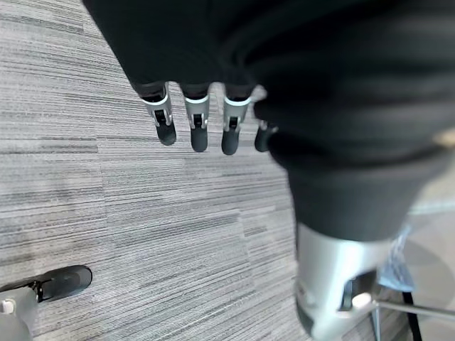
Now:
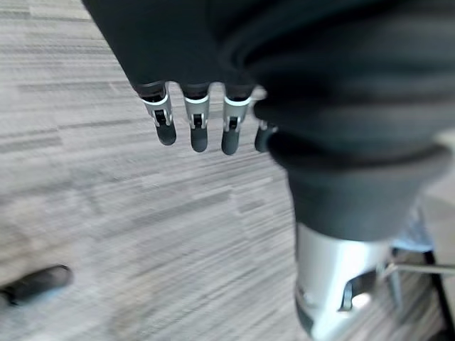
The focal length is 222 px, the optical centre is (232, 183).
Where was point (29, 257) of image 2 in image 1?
[56, 255]
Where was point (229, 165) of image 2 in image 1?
[238, 190]
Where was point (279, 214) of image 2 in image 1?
[279, 241]
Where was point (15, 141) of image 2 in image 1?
[58, 144]
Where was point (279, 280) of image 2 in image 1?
[275, 303]
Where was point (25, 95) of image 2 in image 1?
[73, 105]
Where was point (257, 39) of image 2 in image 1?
on the gripper
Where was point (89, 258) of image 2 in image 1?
[108, 262]
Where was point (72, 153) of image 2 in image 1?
[106, 161]
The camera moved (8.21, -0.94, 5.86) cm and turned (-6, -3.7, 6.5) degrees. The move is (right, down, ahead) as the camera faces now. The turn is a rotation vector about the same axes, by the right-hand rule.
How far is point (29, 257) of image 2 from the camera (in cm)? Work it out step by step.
Same point in image 1: (56, 255)
Lens distortion: small
With the camera's turn undone = (56, 255) rotated by (6, 3.7, -6.5) degrees = (90, 245)
Shift in x = 90 − 29 = 61 px
Pixels from centre = 90 − 232 = -142 px
Depth = (focal length × move right − pixels from centre × move ahead) ÷ shift = (222 × 8.21 − (-142) × 5.86) ÷ 61 = (1822.62 − (-832.12)) ÷ 61 = 2654.74 ÷ 61 = 43.5 cm
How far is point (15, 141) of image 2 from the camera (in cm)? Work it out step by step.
Same point in image 1: (58, 144)
Lens distortion: small
With the camera's turn undone = (58, 144) rotated by (6, 3.7, -6.5) degrees = (73, 141)
Shift in x = 73 − 15 = 58 px
Pixels from centre = 73 − 232 = -159 px
Depth = (focal length × move right − pixels from centre × move ahead) ÷ shift = (222 × 8.21 − (-159) × 5.86) ÷ 58 = (1822.62 − (-931.74)) ÷ 58 = 2754.36 ÷ 58 = 47.5 cm
